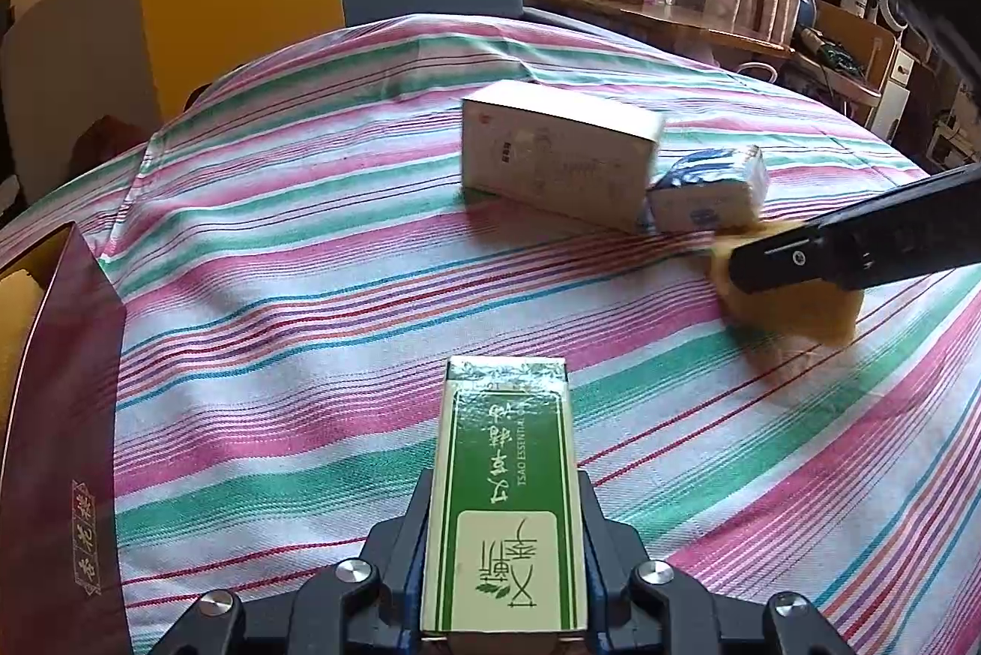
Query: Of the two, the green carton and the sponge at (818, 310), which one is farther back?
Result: the sponge
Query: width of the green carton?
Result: about 0.030 metres
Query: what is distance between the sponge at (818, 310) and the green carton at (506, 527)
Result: about 0.155 metres
